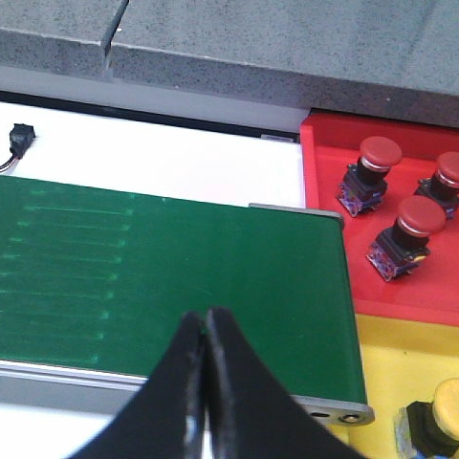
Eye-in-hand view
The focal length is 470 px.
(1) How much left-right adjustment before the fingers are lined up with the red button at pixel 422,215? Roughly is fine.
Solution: right 0.17 meters
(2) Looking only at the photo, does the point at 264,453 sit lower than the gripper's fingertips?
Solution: yes
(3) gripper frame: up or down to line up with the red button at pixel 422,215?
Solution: down
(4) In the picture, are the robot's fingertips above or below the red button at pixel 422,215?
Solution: below
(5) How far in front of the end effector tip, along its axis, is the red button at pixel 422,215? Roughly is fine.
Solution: 0.26 meters
